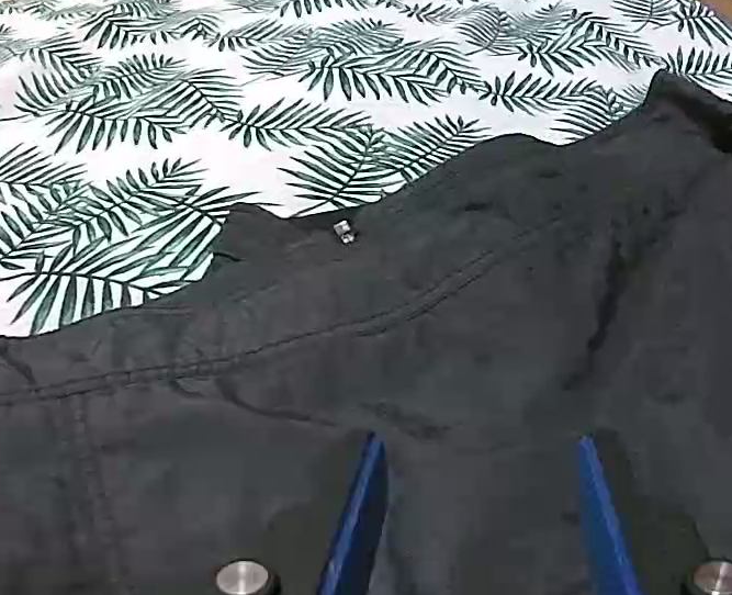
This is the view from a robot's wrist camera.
- the point at column 457, row 53 depth (from camera): 0.58m
- the bed near column 162, row 96 distance to camera: 0.51m
- sensor-to-point at column 79, row 567 distance: 0.17m
- viewer distance to the point at column 333, row 103: 0.50m
- range to the point at column 271, row 271: 0.30m
- depth to the point at column 108, row 535: 0.18m
- distance the point at column 79, row 567 to the bed near column 162, row 96: 0.41m
